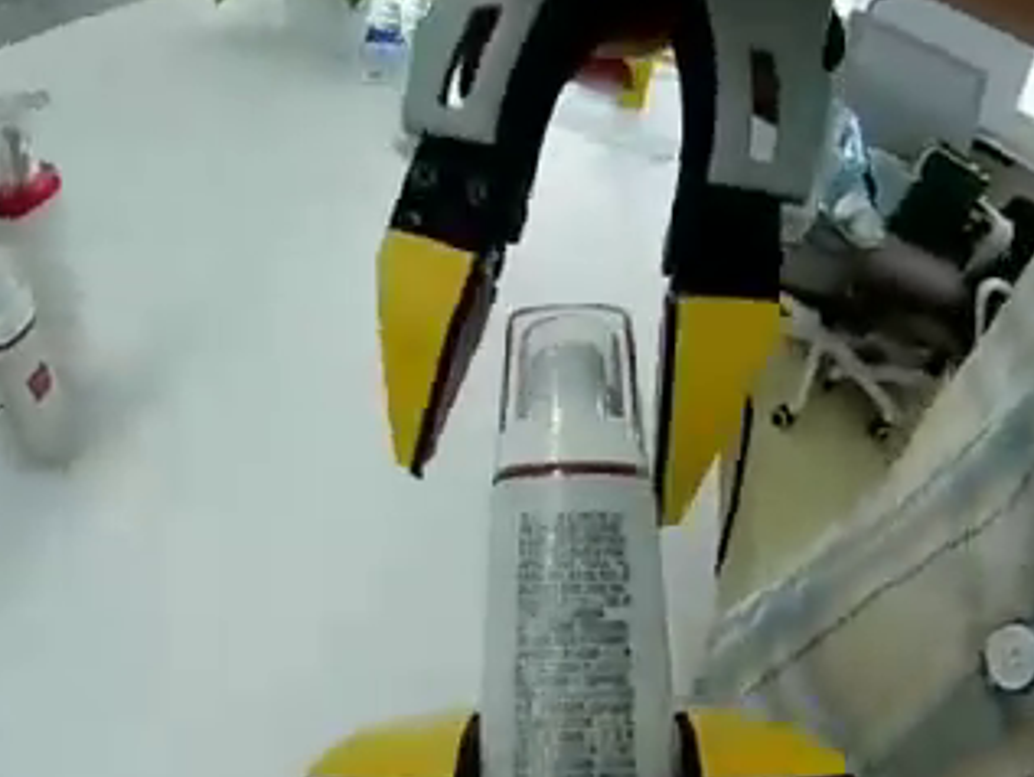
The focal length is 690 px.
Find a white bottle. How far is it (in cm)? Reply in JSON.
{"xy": [578, 713], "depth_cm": 9.0}
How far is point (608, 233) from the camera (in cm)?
57.8
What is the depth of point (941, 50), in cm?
152.0
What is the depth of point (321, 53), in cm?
83.6
